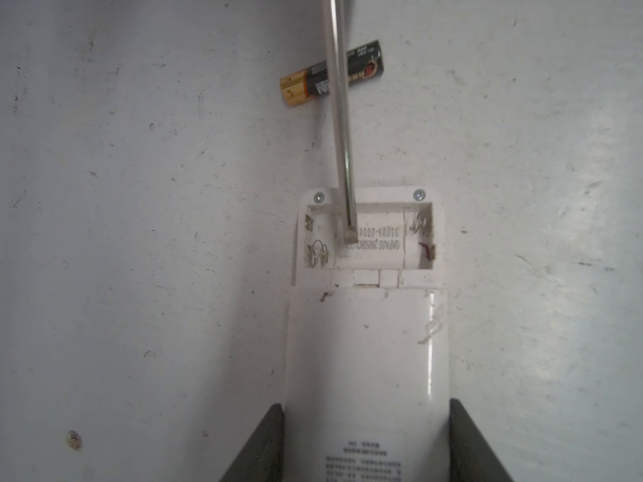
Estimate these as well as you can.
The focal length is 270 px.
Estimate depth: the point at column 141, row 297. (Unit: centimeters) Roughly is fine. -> Roughly 15 centimeters.
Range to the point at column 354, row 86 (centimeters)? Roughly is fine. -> Somewhere near 11 centimeters.
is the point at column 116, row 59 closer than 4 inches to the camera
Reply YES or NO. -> NO
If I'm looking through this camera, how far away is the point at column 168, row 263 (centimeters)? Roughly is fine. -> It's about 14 centimeters away.
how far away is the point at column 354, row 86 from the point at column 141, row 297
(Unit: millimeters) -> Roughly 142 millimeters.
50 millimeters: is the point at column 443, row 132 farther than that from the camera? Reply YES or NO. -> YES
